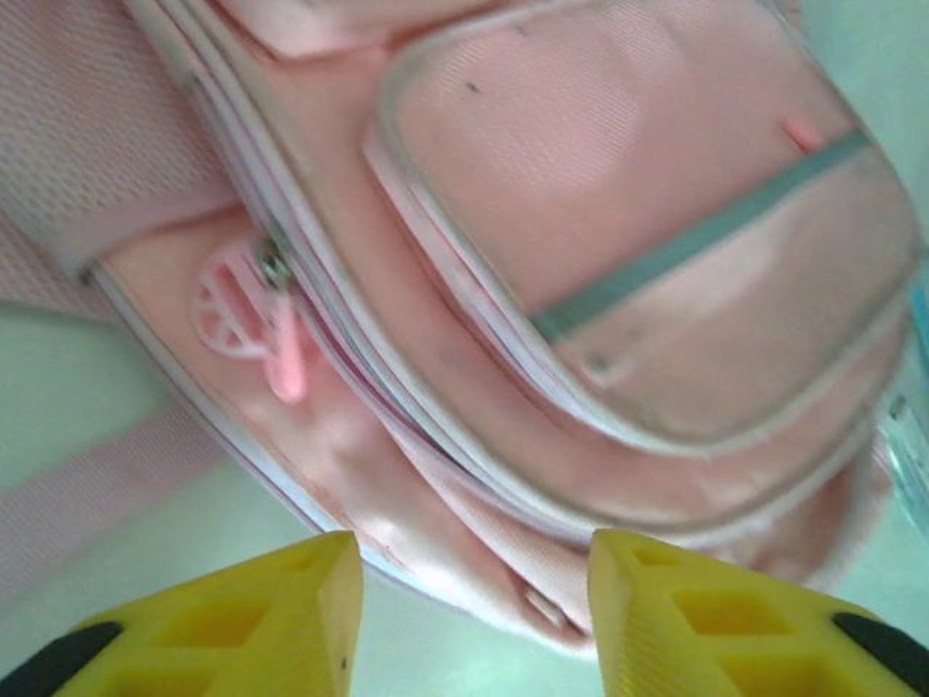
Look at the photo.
Tell me how far the end effector's fingertips are from the bag at (581, 262).
A. 0.04 m
B. 0.10 m
-> B
